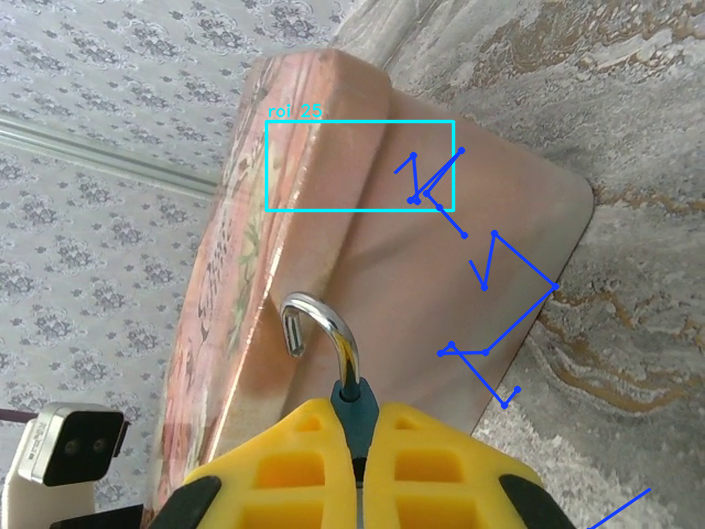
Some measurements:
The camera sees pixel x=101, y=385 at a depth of 67.6 centimetres.
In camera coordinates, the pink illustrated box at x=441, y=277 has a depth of 11.2 centimetres.
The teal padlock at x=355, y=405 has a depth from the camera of 8.8 centimetres.
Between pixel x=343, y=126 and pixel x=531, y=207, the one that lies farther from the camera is pixel x=531, y=207.
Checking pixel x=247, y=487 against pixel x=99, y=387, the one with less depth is pixel x=247, y=487.
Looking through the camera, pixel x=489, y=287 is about 12.0 centimetres away.
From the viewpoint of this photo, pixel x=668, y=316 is 10.1 centimetres away.
